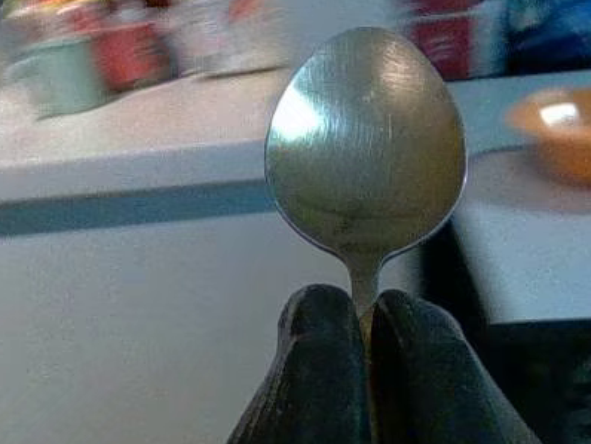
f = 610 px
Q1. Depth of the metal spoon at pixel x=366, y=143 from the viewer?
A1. about 124 millimeters

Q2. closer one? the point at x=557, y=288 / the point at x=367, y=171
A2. the point at x=367, y=171

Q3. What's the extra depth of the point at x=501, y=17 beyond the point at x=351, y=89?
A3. about 871 millimeters

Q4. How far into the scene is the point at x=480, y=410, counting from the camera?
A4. about 64 millimeters

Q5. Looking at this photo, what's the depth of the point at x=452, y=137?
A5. about 123 millimeters

